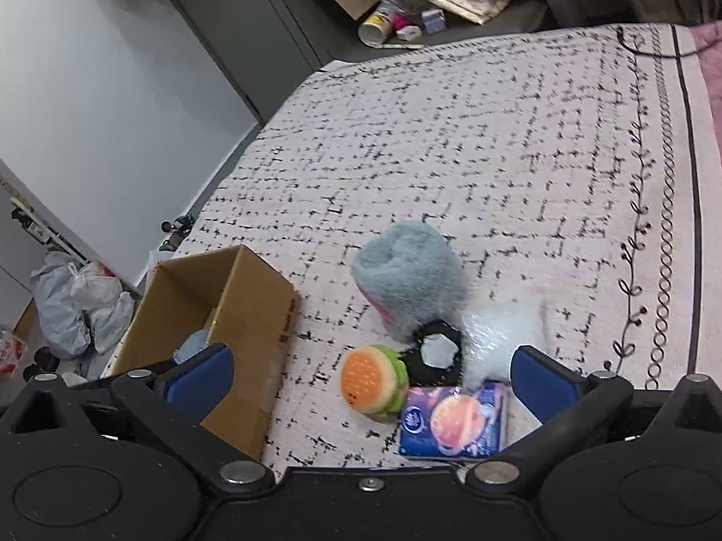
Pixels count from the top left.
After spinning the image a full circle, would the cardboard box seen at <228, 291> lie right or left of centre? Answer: Left.
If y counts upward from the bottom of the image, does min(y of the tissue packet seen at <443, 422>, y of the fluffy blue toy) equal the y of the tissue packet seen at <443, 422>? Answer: Yes.
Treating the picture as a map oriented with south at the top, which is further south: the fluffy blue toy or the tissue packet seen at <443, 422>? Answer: The fluffy blue toy.
